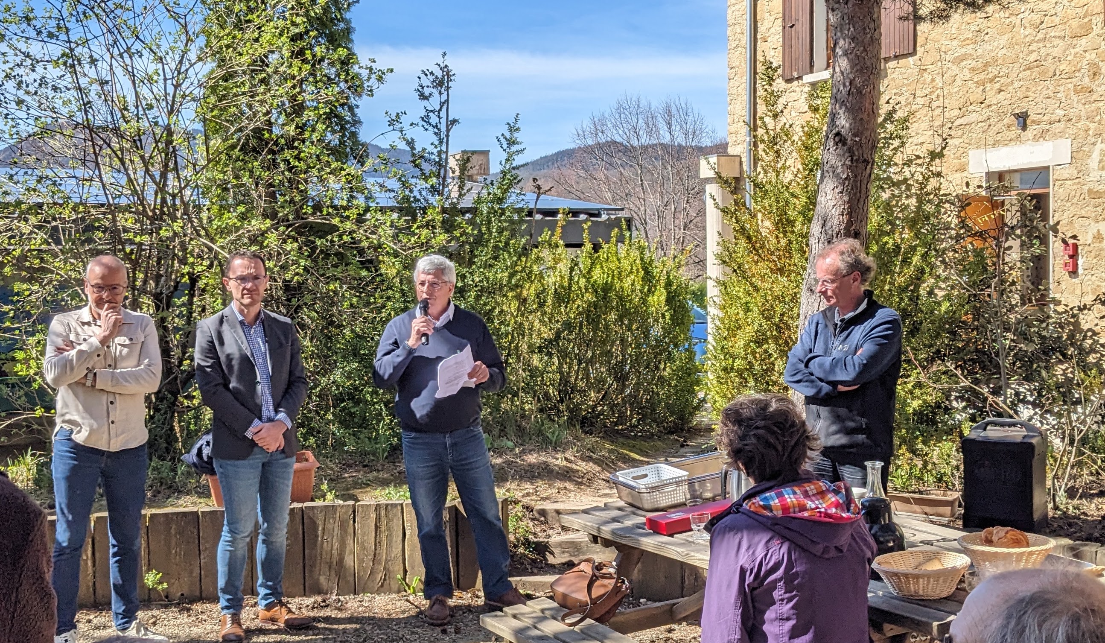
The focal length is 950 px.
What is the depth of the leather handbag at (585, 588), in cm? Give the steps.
Endpoints: (551, 588), (630, 588)
Real size ≈ 32.5 cm
Apparent size = 630 − 551 = 79 px
Depth = focal length × real size / apparent size = 950 × 32.5 / 79 = 390.8 cm
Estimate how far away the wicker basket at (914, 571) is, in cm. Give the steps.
Endpoints: (871, 566), (965, 571)
Real size ≈ 31.5 cm
Apparent size = √((965 − 871)² + (571 − 566)²) = 94 px
Depth = focal length × real size / apparent size = 950 × 31.5 / 94 = 318.4 cm
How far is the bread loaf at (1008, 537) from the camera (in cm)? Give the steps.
Endpoints: (981, 535), (1028, 539)
Real size ≈ 16.7 cm
Apparent size = √((1028 − 981)² + (539 − 535)²) = 47 px
Depth = focal length × real size / apparent size = 950 × 16.7 / 47 = 337.6 cm
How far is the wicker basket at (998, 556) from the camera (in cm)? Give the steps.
Endpoints: (968, 556), (1052, 539)
Real size ≈ 29.2 cm
Apparent size = √((1052 − 968)² + (556 − 539)²) = 86 px
Depth = focal length × real size / apparent size = 950 × 29.2 / 86 = 322.6 cm
